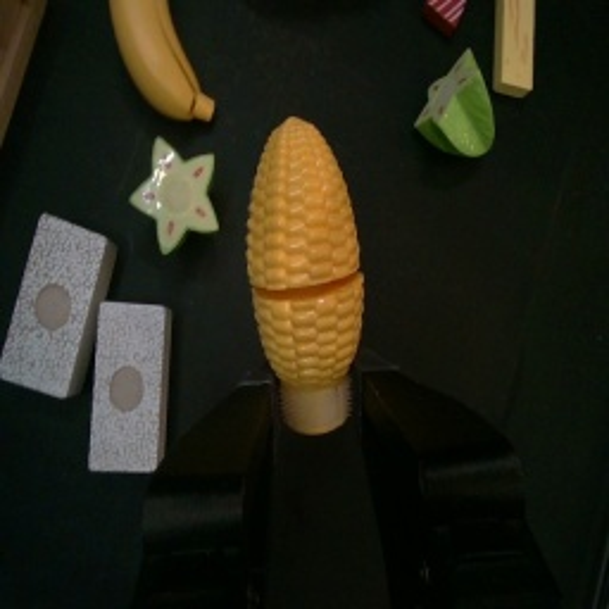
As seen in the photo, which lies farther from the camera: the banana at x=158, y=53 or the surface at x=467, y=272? surface at x=467, y=272
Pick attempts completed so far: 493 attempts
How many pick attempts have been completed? 493 attempts.
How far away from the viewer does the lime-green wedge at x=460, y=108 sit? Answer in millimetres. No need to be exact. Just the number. 262
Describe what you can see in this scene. A toy corn cob sits between the black jaws of a gripper, over a dark surface. Around it are a toy banana, a pale green star-shaped slice, a green wedge and two speckled grey-white blocks. Parts of a few other items, including a light wooden piece and something red and striped, show near the edges.
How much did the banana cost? The photo can't tell me that.
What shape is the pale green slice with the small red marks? A five-pointed star.
